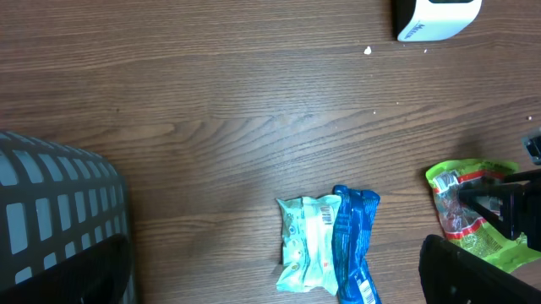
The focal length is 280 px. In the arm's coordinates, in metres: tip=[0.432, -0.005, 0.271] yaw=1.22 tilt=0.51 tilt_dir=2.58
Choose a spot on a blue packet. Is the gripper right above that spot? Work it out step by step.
Blue packet: at (352, 231)
Where the gripper would land: (246, 185)
Error right in the picture ≈ 0.136 m
Error up in the picture ≈ -0.057 m
Picture right, in the arm's axes = (cos(yaw), sin(yaw)) = (cos(1.22), sin(1.22)) = (0.344, 0.939)
Picture up, in the arm's axes = (-sin(yaw), cos(yaw)) = (-0.939, 0.344)
Move = error right * picture right + error up * picture up = 0.136 * (0.344, 0.939) + (-0.057) * (-0.939, 0.344) = (0.100, 0.108) m
Target = tip + move = (0.432, -0.005) + (0.100, 0.108) = (0.532, 0.103) m
Length of the move = sqrt(0.100^2 + 0.108^2) = 0.147 m
Lined up (within 0.02 m)? 0.147 >= 0.02, so no
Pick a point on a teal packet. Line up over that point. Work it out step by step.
Teal packet: at (308, 214)
Where the gripper would land: (246, 185)
Error right in the picture ≈ 0.079 m
Error up in the picture ≈ -0.034 m
Picture right, in the arm's axes = (cos(yaw), sin(yaw)) = (cos(1.22), sin(1.22)) = (0.344, 0.939)
Picture up, in the arm's axes = (-sin(yaw), cos(yaw)) = (-0.939, 0.344)
Move = error right * picture right + error up * picture up = 0.079 * (0.344, 0.939) + (-0.034) * (-0.939, 0.344) = (0.059, 0.062) m
Target = tip + move = (0.432, -0.005) + (0.059, 0.062) = (0.491, 0.057) m
Length of the move = sqrt(0.059^2 + 0.062^2) = 0.086 m
Lined up before moving (within 0.02 m)? 0.086 >= 0.02, so no
